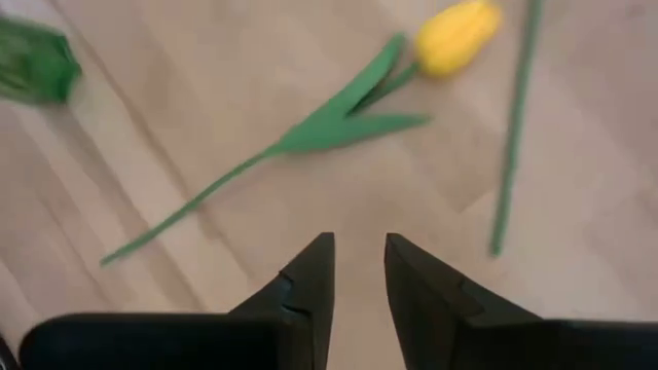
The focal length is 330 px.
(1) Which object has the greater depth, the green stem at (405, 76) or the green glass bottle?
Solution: green glass bottle
